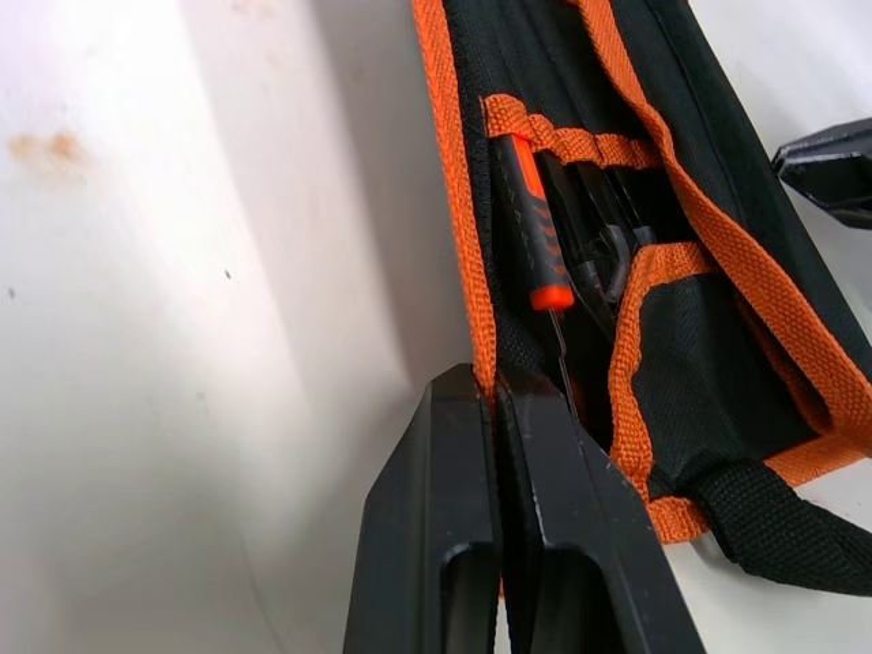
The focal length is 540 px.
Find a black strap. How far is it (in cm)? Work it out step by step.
Location: (782, 538)
Edge pixels: (757, 574), (804, 500)
Apparent span = √((804 - 757)² + (574 - 500)²) = 88 px
Real span ≈ 1.8 cm
Distance from the camera = focal length × real span / apparent span = 540 × 1.8 / 88 = 11.0 cm
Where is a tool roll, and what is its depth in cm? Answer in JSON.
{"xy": [609, 177], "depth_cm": 13.4}
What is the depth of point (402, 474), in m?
0.067
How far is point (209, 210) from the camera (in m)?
0.098
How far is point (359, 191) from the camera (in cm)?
11.2
